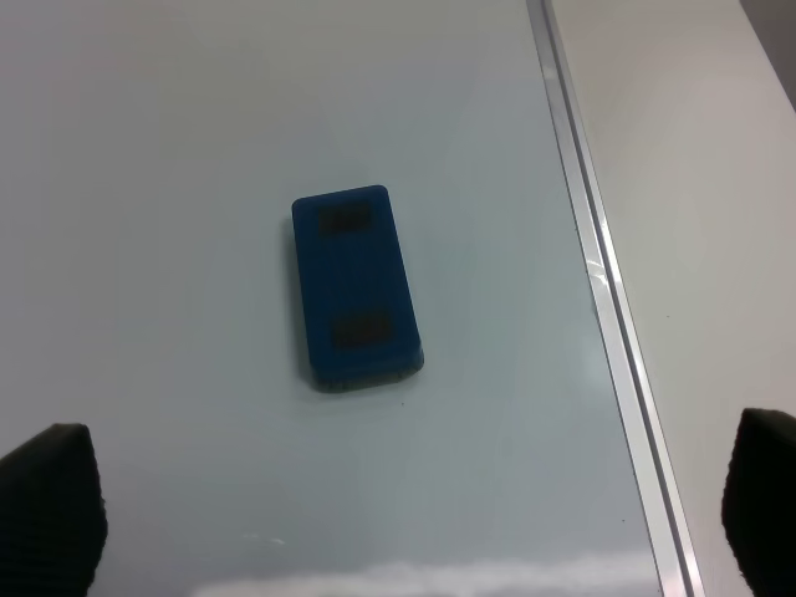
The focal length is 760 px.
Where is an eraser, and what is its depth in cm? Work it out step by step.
Position in the image: (355, 284)
Edges: (301, 298), (405, 279)
Apparent span = √((405 − 301)² + (298 − 279)²) = 106 px
True span ≈ 5.5 cm
Distance = focal length × true span / apparent span = 760 × 5.5 / 106 = 39.4 cm
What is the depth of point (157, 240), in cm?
45.0
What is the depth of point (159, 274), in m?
0.434
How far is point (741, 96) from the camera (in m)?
0.527
